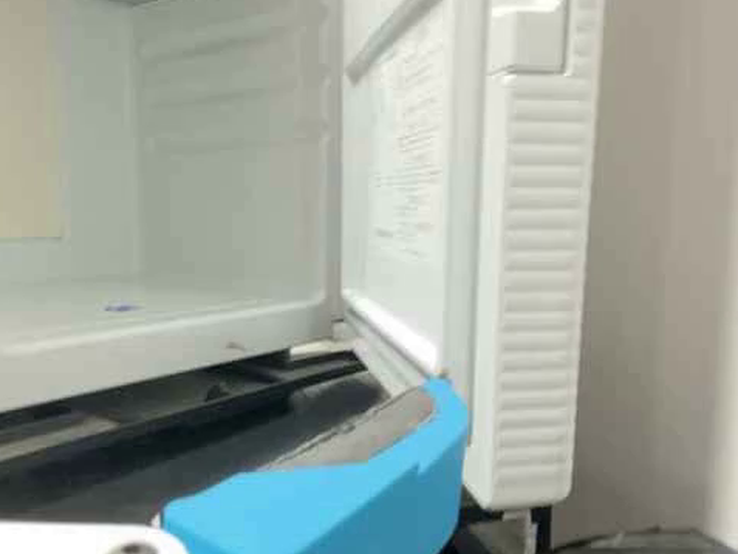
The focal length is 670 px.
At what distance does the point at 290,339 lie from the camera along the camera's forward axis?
1.759 ft

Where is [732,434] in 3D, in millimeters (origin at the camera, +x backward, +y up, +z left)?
(-312, -72, -165)

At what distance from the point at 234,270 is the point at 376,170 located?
0.236m

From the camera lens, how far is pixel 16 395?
370mm

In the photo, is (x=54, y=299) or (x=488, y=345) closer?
(x=488, y=345)

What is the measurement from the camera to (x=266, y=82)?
1.948ft

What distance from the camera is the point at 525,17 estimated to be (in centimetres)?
24.4

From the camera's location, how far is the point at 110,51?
685 millimetres

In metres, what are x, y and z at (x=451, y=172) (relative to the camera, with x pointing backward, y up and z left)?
(-0.278, 0.042, -0.033)

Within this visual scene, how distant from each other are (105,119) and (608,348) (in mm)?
538

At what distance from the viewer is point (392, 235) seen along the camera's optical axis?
0.410 m

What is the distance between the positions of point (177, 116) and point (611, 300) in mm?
465

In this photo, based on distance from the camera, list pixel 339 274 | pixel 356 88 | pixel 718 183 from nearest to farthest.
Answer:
pixel 718 183 < pixel 356 88 < pixel 339 274

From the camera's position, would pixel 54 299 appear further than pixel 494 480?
Yes

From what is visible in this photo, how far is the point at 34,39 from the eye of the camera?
0.638m

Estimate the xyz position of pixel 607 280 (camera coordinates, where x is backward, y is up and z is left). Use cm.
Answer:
(-38.9, -0.3, -13.5)

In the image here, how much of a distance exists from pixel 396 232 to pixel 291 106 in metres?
0.231

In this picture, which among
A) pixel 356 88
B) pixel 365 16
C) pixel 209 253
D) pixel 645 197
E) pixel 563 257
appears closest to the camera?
pixel 563 257

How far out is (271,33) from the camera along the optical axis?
587 mm

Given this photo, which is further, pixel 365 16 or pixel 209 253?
pixel 209 253

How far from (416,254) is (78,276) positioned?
0.447 m

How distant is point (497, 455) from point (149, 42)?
586 millimetres

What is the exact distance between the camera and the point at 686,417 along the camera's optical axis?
337 mm
